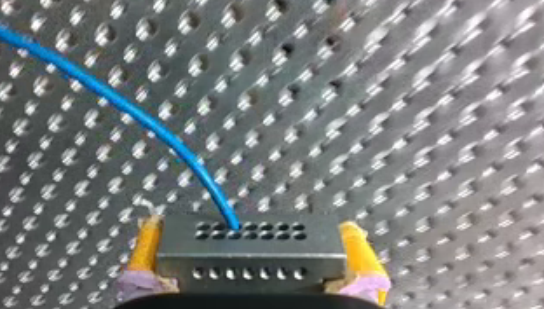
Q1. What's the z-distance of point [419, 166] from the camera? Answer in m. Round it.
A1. 0.26 metres

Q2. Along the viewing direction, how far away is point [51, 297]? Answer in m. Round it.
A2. 0.33 metres

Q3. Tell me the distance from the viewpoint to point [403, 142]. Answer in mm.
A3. 253 millimetres

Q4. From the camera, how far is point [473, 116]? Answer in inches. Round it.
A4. 10 inches

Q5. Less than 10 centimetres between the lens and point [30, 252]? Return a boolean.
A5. False

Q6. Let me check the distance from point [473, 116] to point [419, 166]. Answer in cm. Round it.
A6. 3 centimetres

